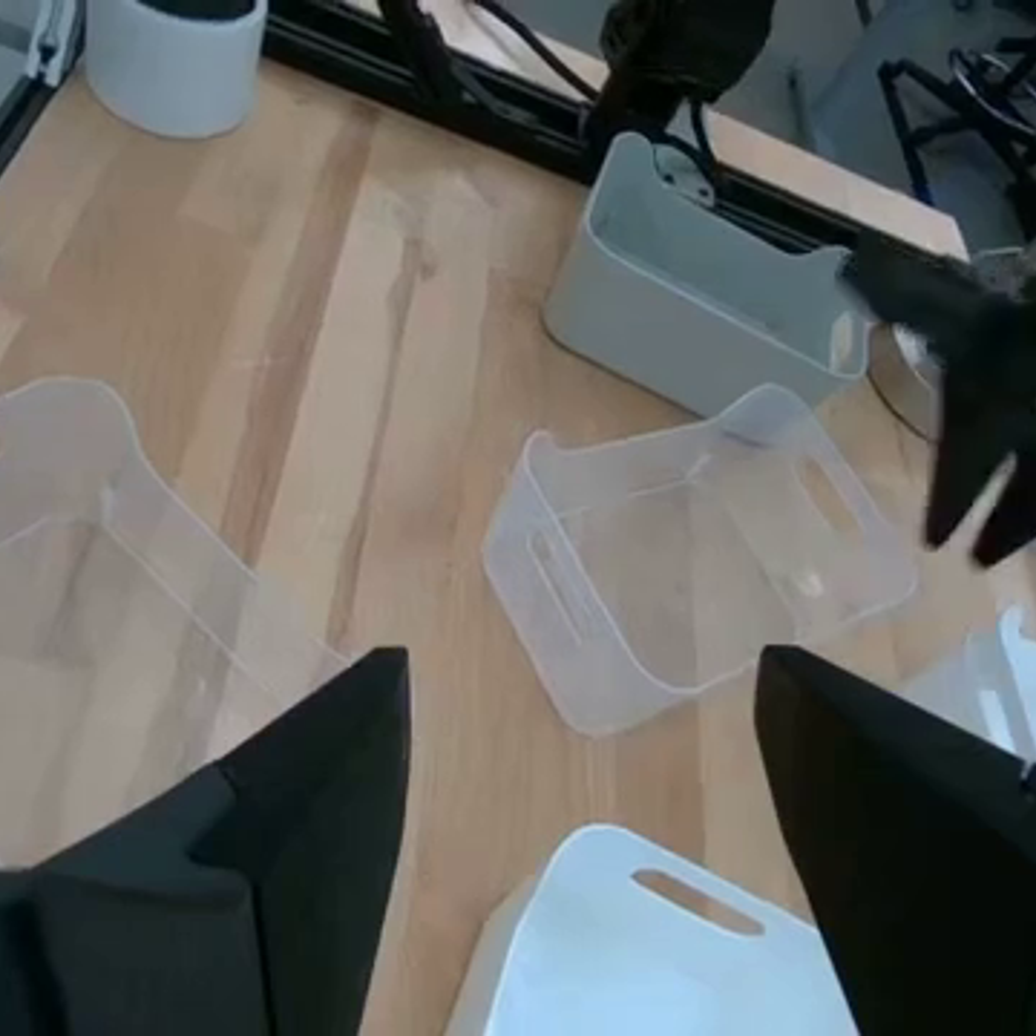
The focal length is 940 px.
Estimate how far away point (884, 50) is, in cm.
288.5
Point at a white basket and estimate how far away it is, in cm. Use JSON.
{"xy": [600, 962], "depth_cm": 38.3}
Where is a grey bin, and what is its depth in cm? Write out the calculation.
Pixel: (692, 306)
Opposite edges: (580, 230), (863, 371)
Span in pixels = √((863 − 580)² + (371 − 230)²) = 316 px
Actual span ≈ 19.5 cm
Distance = focal length × actual span ÷ span in pixels = 940 × 19.5 ÷ 316 = 58.0 cm
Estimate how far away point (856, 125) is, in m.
2.647
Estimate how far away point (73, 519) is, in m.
0.414
